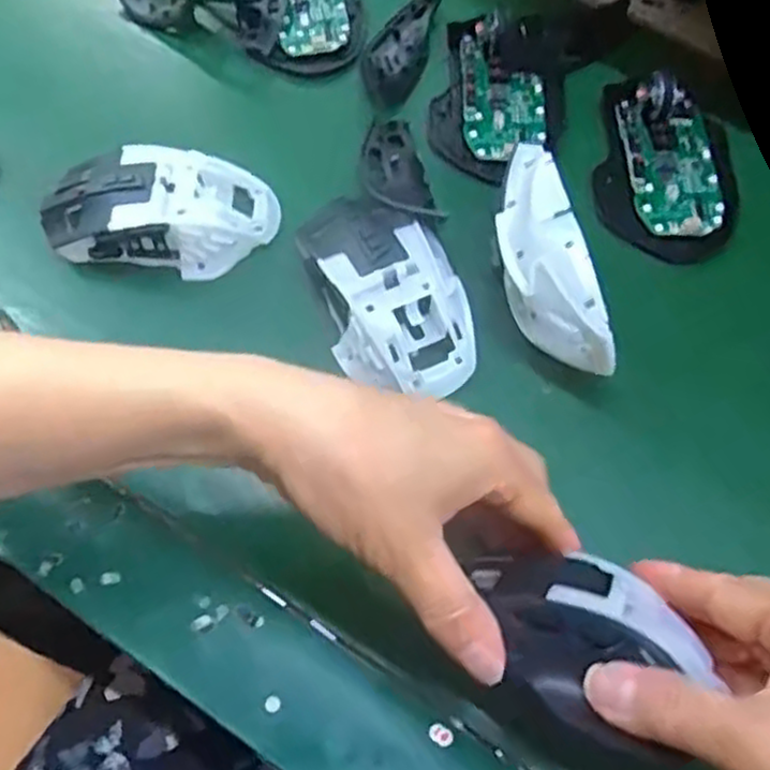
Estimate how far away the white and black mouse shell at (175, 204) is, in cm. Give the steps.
Edge pixels: (47, 195), (279, 230)
Physical span ≈ 11.9 cm
Span in the image = √((279 − 47)² + (230 − 195)²) = 235 px
Focal length ≈ 800 px
Distance = focal length × physical span / span in the image = 800 × 11.9 / 235 = 40.5 cm
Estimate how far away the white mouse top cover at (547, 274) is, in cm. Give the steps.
Edge pixels: (520, 143), (593, 374)
Physical span ≈ 11.0 cm
Span in the image = √((593 − 520)² + (374 − 143)²) = 242 px
Distance = focal length × physical span / span in the image = 800 × 11.0 / 242 = 36.4 cm
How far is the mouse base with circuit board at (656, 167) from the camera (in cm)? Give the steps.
Edge pixels: (666, 70), (666, 263)
Physical span ≈ 10.1 cm
Span in the image = 263 − 70 = 193 px
Distance = focal length × physical span / span in the image = 800 × 10.1 / 193 = 41.9 cm
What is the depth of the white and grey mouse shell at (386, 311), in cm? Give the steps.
Edge pixels: (359, 198), (422, 395)
Physical span ≈ 9.9 cm
Span in the image = √((422 − 359)² + (395 − 198)²) = 207 px
Distance = focal length × physical span / span in the image = 800 × 9.9 / 207 = 38.3 cm
